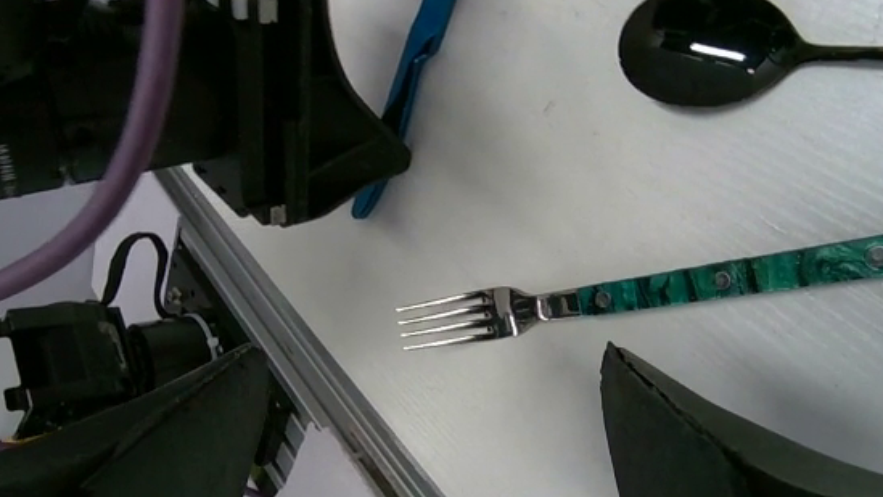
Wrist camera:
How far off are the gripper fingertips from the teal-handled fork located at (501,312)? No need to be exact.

144 millimeters

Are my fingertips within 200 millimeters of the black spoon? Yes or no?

yes

